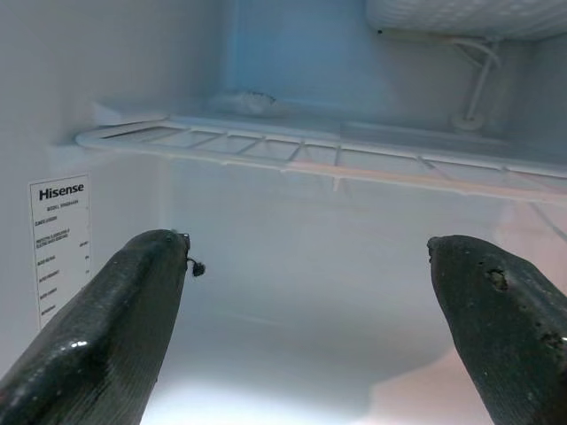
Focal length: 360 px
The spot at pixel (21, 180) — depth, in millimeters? 173 mm
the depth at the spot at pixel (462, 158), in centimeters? 26.4 cm
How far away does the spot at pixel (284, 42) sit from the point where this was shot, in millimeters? 409 mm
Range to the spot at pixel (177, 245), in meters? 0.090 m
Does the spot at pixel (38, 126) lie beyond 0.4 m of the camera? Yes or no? no
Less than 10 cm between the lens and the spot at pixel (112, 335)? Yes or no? yes
